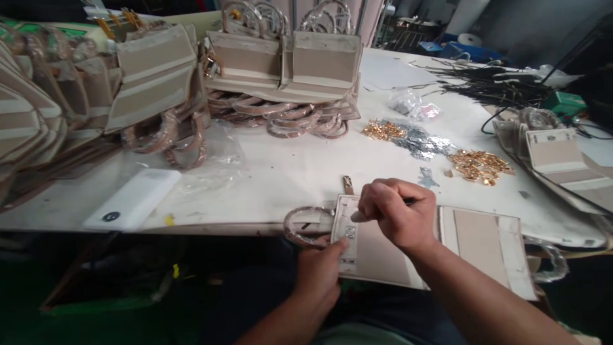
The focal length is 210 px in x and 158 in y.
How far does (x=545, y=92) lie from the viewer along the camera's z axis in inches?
34.91

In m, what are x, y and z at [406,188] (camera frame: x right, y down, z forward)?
(0.109, 0.024, 0.212)

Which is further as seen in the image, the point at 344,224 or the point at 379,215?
the point at 344,224

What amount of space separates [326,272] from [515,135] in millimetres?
782

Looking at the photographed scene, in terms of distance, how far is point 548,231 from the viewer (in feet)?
1.257

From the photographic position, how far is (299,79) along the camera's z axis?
601mm

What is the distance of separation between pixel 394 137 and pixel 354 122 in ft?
0.466

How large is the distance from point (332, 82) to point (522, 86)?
3.918ft

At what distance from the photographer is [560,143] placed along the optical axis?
50.2cm

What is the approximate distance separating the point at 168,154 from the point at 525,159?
940mm

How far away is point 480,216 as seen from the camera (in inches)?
15.21

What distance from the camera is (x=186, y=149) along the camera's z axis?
0.457 meters

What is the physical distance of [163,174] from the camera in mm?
456

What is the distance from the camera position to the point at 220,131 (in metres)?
0.541

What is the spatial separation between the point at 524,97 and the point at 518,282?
117.3cm

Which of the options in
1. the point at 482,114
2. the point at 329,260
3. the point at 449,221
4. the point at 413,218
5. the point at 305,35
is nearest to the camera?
the point at 413,218

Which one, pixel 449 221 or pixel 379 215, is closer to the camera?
pixel 379 215

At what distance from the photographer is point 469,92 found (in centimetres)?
91.0

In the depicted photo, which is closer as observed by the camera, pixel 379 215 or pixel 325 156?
pixel 379 215

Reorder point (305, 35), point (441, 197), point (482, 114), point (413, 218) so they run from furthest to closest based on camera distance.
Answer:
1. point (482, 114)
2. point (305, 35)
3. point (441, 197)
4. point (413, 218)

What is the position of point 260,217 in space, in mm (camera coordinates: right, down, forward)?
(-80, 110, 412)

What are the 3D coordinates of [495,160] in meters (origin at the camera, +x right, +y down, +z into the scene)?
(0.562, -0.044, 0.534)

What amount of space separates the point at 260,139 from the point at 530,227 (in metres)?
0.685
